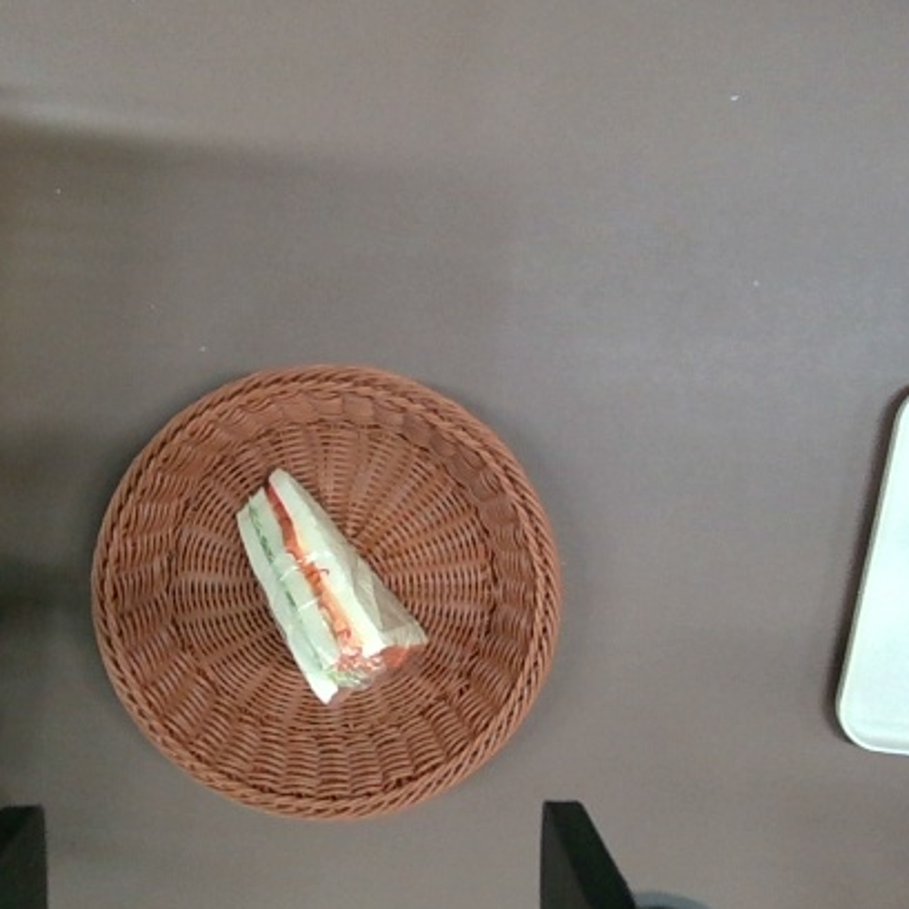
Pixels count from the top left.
How far is the basket near x=176, y=670 away from the sandwich near x=325, y=594? Answer in cm. Answer in a sentence.
Answer:
I'd say 14.8 cm.
Can you estimate how wide the basket actually is? Answer in cm. Tell me briefly.
Answer:
About 29.5 cm, judging by the image.
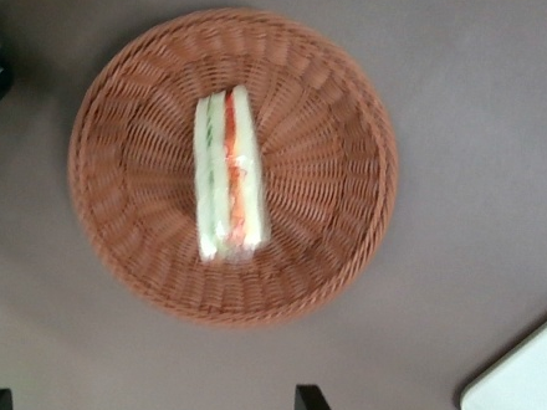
How far is the basket near x=117, y=150 away from the sandwich near x=226, y=173? Answer in cm. Answer in a sentence.
Answer:
I'd say 13.5 cm.
